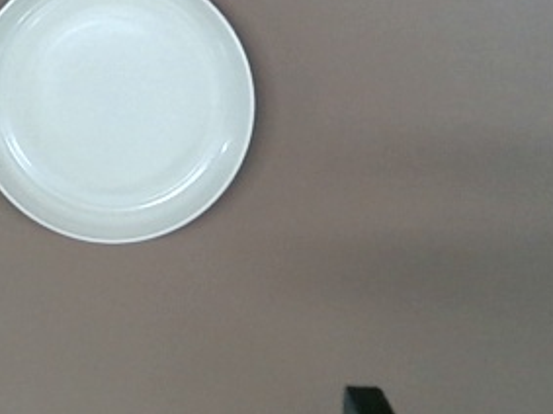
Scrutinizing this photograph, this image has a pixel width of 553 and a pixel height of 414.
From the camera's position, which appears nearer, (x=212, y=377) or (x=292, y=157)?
(x=292, y=157)

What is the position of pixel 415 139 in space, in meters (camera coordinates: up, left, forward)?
(0.050, -0.099, 0.564)

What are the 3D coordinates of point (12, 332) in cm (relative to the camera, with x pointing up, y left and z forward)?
(-9.8, 20.5, 57.6)

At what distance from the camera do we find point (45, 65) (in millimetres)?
511

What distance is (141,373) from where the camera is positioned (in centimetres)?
59.6

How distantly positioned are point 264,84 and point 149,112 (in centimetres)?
8.5

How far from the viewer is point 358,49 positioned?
540 mm

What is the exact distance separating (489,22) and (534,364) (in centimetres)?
26.6

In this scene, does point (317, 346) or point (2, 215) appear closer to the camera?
point (2, 215)

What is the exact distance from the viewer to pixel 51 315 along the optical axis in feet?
1.887

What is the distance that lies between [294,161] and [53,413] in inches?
10.87

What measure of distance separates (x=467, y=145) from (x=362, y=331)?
161mm

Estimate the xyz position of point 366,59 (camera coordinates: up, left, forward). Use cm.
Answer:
(10.6, -6.3, 54.3)

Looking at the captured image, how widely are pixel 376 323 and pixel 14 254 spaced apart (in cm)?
27.9

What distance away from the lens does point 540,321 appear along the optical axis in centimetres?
61.5

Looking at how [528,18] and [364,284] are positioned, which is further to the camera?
[364,284]

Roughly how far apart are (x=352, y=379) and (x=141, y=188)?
8.79 inches

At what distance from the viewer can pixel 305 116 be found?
1.805 ft

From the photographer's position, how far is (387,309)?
600 mm

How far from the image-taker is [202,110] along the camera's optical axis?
532 mm

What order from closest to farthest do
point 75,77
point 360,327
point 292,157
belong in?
point 75,77, point 292,157, point 360,327

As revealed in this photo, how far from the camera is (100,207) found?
544mm

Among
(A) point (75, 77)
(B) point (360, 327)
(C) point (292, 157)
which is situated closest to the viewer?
(A) point (75, 77)
